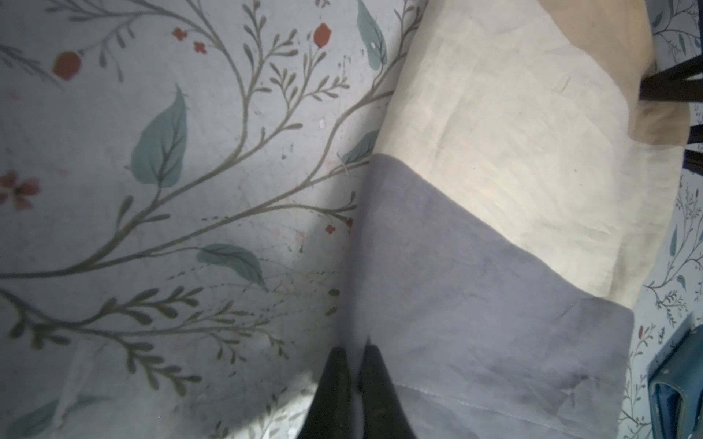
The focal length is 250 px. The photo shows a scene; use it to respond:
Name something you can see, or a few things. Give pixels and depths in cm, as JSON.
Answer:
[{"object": "pillowcase", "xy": [495, 266], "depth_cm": 12.0}]

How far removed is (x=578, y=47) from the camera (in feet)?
0.47

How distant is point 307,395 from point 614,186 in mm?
217

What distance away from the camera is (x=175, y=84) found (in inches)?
3.34

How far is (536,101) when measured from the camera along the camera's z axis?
128 mm

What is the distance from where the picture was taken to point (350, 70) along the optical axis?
4.27 inches

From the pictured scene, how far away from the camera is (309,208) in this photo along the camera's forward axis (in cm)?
10.3

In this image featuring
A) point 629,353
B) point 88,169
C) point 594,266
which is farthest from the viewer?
point 629,353

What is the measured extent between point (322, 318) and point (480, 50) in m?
0.14

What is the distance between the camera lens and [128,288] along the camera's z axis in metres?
0.08

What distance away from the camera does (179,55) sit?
0.09 meters

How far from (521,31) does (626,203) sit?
136 mm

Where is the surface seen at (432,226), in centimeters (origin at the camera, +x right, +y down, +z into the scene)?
(3.8, 0.3, 11.3)

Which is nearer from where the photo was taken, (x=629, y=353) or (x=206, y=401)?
(x=206, y=401)

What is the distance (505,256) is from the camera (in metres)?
0.12

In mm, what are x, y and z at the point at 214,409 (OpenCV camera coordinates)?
(-50, 66, 91)

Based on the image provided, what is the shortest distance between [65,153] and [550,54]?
0.701 ft
